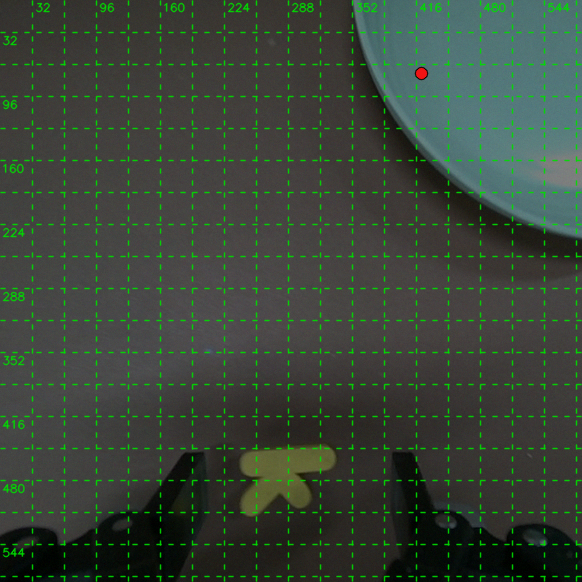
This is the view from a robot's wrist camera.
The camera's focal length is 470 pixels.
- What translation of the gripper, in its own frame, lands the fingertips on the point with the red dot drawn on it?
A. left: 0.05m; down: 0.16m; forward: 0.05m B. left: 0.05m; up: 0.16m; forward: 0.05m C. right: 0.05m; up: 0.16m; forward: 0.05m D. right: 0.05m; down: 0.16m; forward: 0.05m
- C.
